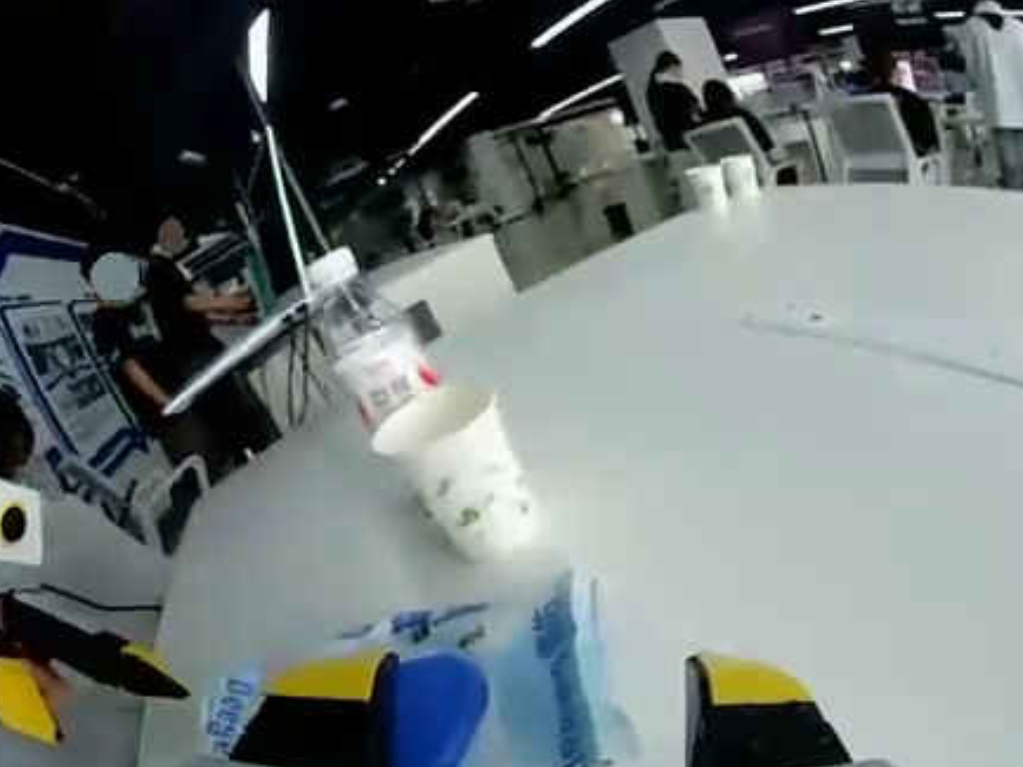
1. Down or up: in the picture, where is the bottle compared with the paper cup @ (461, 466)?
up
2. Is the paper cup under 4 centimetres across? True or false?
False
